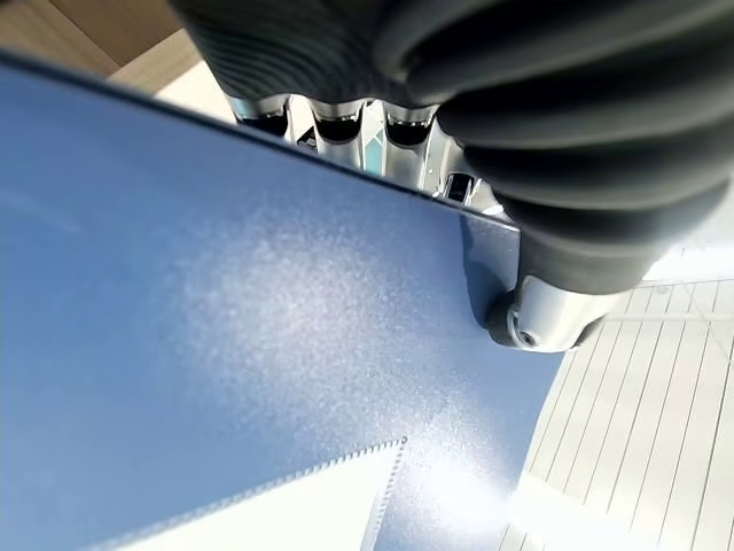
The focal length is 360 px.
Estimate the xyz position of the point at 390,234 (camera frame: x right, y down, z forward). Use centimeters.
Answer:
(0.4, -1.4, 8.4)

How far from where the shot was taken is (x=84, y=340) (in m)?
0.06

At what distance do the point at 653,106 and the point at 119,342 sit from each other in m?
0.09

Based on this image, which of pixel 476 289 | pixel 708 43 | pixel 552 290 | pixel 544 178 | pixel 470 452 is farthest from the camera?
pixel 470 452

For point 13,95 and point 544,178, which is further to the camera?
point 544,178

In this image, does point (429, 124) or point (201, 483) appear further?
point (429, 124)

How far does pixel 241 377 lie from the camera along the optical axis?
7.2 cm

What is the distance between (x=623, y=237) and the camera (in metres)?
0.07

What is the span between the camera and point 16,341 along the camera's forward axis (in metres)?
0.05

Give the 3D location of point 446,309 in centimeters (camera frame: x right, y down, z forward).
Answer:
(2.1, 0.4, 10.4)

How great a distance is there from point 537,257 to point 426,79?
0.148ft

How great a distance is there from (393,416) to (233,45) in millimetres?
95

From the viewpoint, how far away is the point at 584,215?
66mm

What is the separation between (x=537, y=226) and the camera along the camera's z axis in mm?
74

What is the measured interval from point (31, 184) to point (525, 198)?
0.08 meters

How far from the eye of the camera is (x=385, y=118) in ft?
0.37

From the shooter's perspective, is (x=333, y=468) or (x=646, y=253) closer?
(x=646, y=253)

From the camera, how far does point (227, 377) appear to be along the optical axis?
2.74 inches

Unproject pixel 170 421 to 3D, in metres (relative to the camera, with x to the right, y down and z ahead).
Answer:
(-0.037, 0.023, 0.064)

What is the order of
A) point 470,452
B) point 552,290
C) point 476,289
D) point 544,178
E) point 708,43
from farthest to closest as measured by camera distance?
point 470,452
point 476,289
point 552,290
point 544,178
point 708,43

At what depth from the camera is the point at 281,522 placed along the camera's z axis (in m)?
0.09

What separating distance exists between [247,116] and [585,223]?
0.284ft

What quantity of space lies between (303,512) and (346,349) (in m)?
0.04
